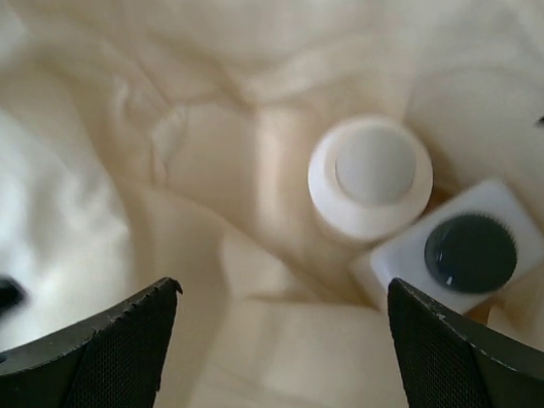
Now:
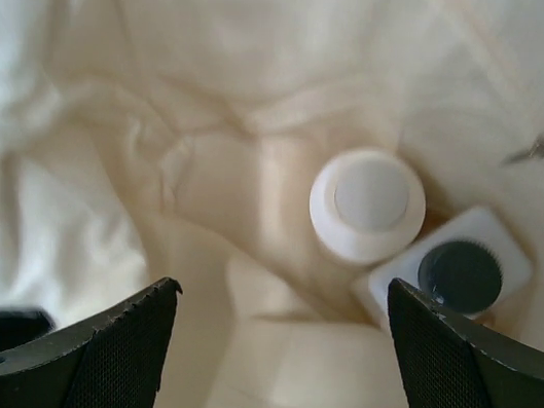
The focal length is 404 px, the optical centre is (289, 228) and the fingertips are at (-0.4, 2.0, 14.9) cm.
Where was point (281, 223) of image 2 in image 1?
[278, 199]
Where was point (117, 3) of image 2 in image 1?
out of view
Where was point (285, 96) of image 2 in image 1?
[284, 59]
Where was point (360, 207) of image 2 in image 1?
[363, 178]
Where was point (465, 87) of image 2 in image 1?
[489, 36]
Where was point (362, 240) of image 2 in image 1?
[365, 215]
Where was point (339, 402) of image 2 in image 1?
[336, 387]
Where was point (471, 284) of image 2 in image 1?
[483, 261]
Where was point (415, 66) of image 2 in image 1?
[429, 20]
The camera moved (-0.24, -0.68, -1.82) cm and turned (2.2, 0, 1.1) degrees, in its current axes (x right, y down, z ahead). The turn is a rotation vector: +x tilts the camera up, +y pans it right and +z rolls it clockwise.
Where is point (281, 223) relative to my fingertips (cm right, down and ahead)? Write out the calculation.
In image 1: (278, 199)
Lens distortion: small
With the camera's turn undone = (278, 199) rotated by (-2.2, 0, -1.1) degrees = (278, 215)
Disparity in y = 215 − 223 = -8 px, too small to triangulate
Depth ≈ 34.9 cm
Right of the camera = (x − centre x) × depth / focal length = (281 − 289) × 34.9 / 404 = -0.7 cm
Down from the camera = (y − centre y) × depth / focal length = (223 − 228) × 34.9 / 404 = -0.4 cm
Offset = (right, down, depth) − fingertips = (-0.7, -0.4, 34.9) − (-0.4, 2.0, 14.9) = (-0.3, -2.4, 20.0) cm
Would the fingertips close on that exact spot? no
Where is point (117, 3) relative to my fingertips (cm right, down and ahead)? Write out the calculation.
In image 1: out of view, so can't triangulate
Depth ≈ 20.3 cm
Right of the camera ≈ -8.8 cm
Down from the camera ≈ -11.5 cm
Offset = (right, down, depth) − fingertips = (-8.8, -11.5, 20.3) − (-0.4, 2.0, 14.9) = (-8.4, -13.5, 5.4) cm
Would the fingertips close on that exact spot? no
